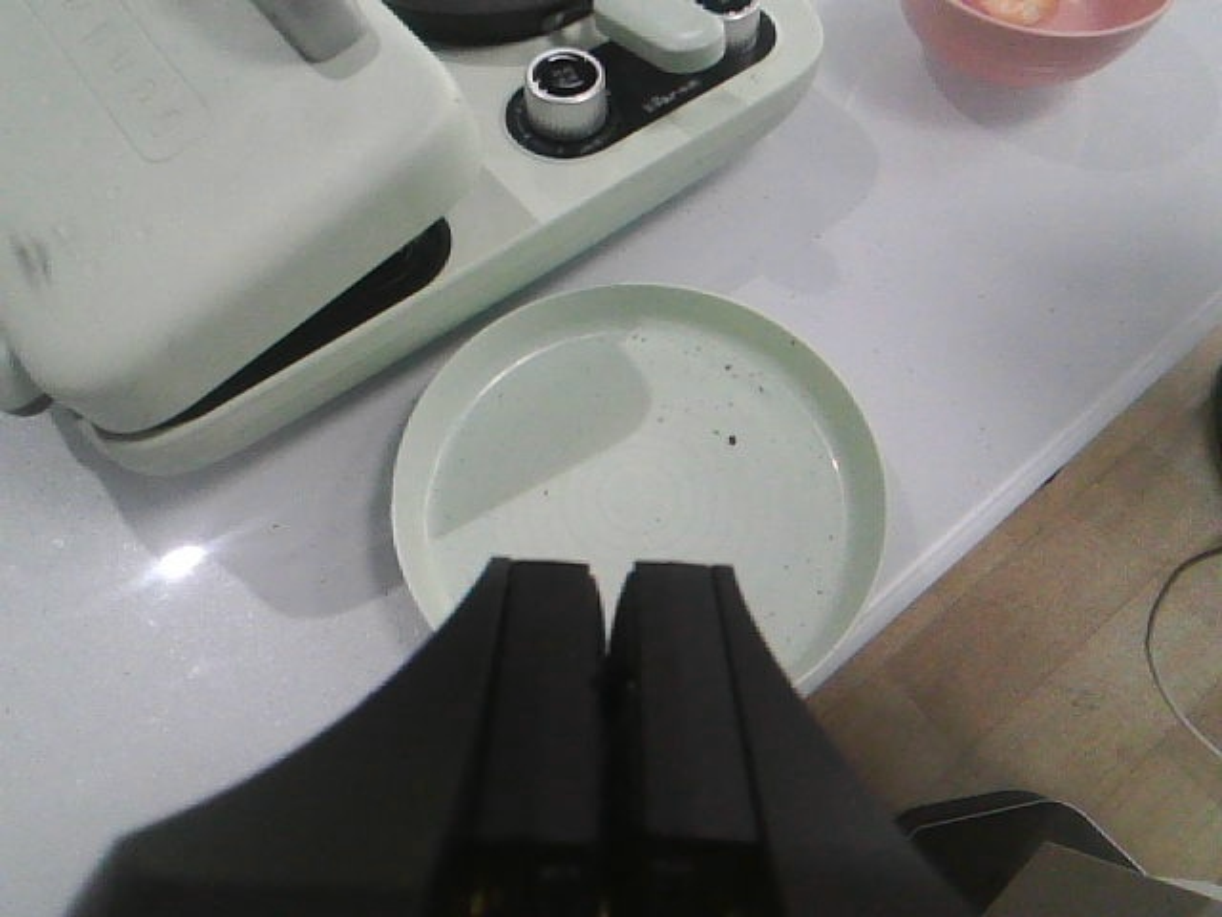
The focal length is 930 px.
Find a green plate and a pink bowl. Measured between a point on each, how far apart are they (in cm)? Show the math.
Green plate: at (613, 428), depth: about 38.1 cm
Pink bowl: at (1083, 37), depth: about 42.0 cm
Gap across the image: about 27.2 cm
Depth gap = 42.0 - 38.1 = 3.9 cm
Distance = sqrt(gap across the image^2 + depth gap^2) = sqrt(27.2^2 + 3.9^2) = 27.5 cm
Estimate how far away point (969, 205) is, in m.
0.449
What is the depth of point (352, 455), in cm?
38.0
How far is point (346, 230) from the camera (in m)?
0.301
